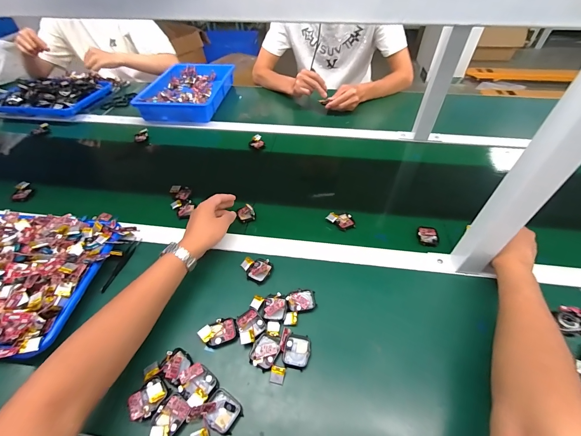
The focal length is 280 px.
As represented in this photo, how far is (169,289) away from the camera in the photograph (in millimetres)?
417

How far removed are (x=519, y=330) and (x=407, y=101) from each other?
849 mm

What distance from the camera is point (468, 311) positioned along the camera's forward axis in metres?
0.43

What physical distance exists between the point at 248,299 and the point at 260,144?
1.469 feet

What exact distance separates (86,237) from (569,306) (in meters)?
0.83

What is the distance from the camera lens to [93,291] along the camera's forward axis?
46.1cm

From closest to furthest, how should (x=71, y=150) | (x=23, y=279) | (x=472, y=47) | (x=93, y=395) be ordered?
(x=93, y=395), (x=23, y=279), (x=71, y=150), (x=472, y=47)

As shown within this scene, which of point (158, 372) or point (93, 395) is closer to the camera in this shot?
point (93, 395)

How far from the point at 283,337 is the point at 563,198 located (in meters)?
1.31

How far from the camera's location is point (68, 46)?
1.07m

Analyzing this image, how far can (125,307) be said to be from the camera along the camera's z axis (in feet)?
1.21

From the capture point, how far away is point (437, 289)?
44.7 cm

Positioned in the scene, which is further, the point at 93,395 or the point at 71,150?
the point at 71,150

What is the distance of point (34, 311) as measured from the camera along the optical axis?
1.309 ft

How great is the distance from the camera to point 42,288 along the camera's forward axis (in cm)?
42.6

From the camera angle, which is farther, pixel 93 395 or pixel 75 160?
pixel 75 160

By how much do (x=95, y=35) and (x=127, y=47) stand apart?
104mm

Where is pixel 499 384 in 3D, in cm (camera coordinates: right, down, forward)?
(23.7, 18.8, 31.2)

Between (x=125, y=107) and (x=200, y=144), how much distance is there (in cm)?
35.4

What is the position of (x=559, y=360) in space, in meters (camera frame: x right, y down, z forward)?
(0.285, 0.151, 0.292)

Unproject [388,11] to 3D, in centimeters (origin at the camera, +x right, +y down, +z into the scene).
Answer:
(9.5, -20.1, 26.7)

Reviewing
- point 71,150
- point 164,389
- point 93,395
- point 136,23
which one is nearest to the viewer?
point 93,395

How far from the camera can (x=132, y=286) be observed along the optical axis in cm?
38.9
